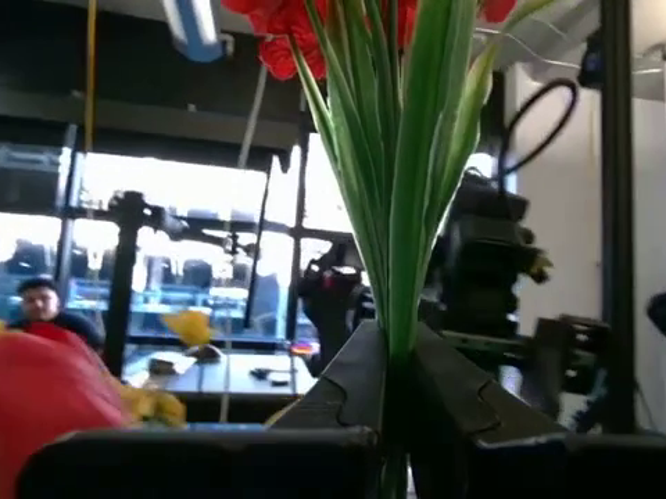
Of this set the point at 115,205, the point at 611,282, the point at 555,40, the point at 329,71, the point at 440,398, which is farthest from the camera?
the point at 555,40

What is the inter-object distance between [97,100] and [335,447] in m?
3.56

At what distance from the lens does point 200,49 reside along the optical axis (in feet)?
6.73

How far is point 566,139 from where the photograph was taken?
296.1 cm

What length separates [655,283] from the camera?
8.323 feet

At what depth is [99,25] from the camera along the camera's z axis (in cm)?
311.1

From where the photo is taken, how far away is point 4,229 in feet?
9.53

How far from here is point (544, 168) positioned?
9.784ft

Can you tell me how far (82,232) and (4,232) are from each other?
0.46 m

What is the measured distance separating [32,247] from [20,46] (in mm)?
1349

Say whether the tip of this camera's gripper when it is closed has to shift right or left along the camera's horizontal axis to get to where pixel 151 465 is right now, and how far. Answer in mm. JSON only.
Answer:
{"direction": "left", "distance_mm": 28}

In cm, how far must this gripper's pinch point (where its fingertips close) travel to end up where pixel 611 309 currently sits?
59.9

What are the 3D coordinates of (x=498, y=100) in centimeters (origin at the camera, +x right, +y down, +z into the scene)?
(118.2, -106.2, 316.7)

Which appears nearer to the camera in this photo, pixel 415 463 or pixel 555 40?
pixel 415 463

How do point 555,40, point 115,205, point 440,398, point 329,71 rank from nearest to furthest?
point 440,398, point 329,71, point 115,205, point 555,40

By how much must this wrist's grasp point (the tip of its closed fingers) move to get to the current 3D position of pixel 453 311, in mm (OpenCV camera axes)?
(72, 23, 207)

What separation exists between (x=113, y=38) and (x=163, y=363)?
9.579 feet

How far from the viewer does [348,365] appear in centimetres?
7.5

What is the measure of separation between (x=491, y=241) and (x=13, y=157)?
3540mm

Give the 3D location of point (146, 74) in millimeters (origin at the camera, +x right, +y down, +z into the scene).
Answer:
(-1273, -1199, 3107)

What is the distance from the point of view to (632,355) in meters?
0.57

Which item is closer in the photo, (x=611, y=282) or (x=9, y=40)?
(x=611, y=282)

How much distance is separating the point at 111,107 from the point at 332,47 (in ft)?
11.29

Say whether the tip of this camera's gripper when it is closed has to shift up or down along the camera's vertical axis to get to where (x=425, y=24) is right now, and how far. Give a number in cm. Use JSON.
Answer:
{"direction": "up", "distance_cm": 6.4}

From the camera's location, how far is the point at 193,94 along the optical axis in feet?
10.23

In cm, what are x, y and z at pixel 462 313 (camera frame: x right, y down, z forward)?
(9.2, 4.6, 31.5)

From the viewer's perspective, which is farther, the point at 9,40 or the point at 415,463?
the point at 9,40
